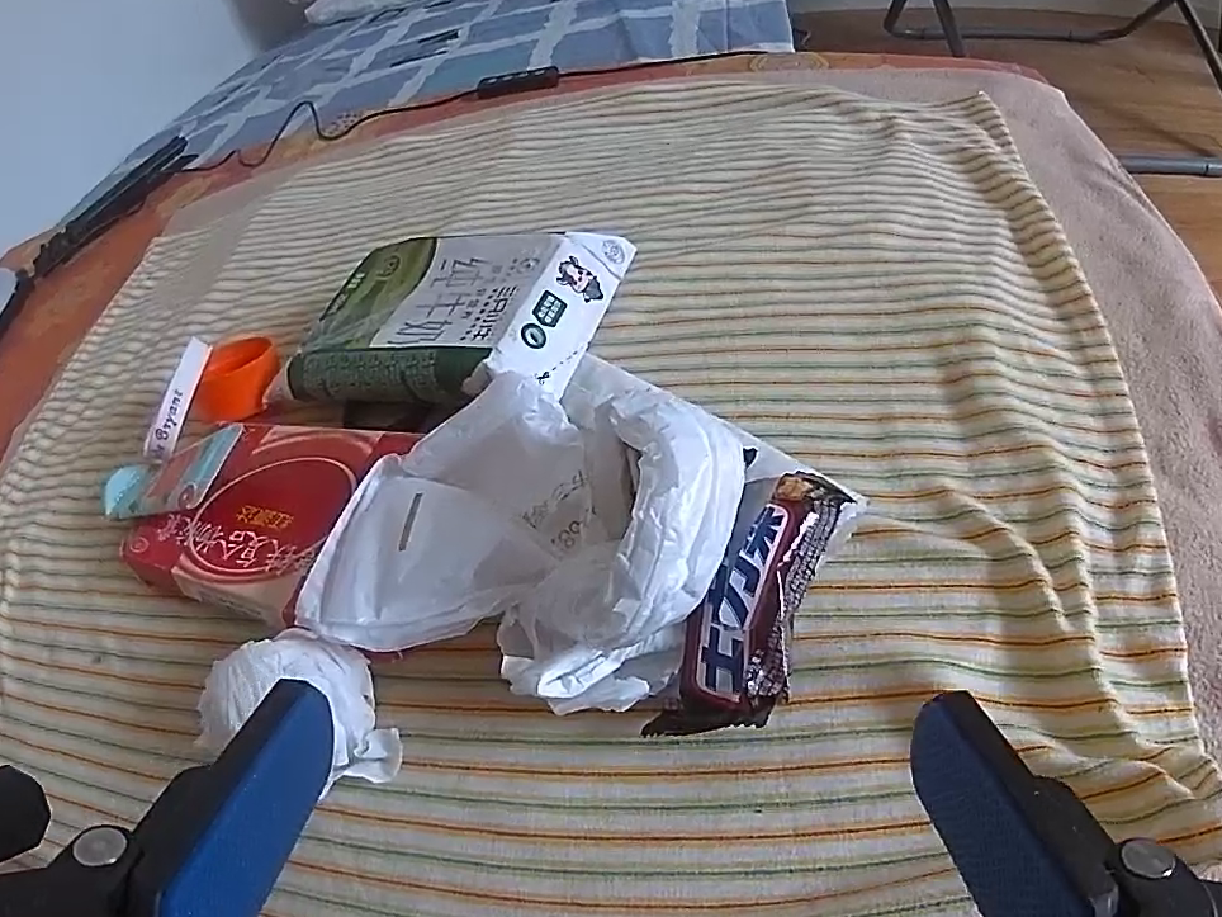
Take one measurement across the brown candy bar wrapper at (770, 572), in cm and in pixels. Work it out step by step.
Real size ≈ 7.4 cm
Edge pixels: (706, 731), (811, 473)
Size in the image = √((811 - 706)² + (731 - 473)²) = 279 px
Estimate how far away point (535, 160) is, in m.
0.435
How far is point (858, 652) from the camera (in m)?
0.201
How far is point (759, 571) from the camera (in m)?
0.193
